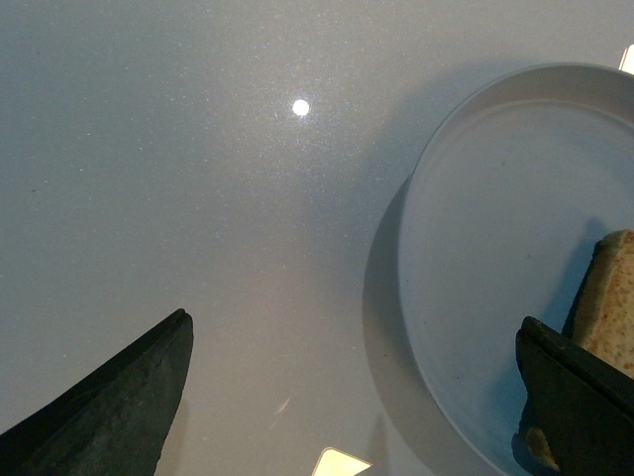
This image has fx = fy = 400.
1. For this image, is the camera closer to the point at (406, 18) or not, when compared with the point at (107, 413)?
no
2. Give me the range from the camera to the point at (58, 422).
6.3cm
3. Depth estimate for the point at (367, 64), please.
20.9cm
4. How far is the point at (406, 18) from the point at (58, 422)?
23.6cm
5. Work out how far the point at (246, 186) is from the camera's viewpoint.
18.9cm
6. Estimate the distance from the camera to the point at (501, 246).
19.7cm
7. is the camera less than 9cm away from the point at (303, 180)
no
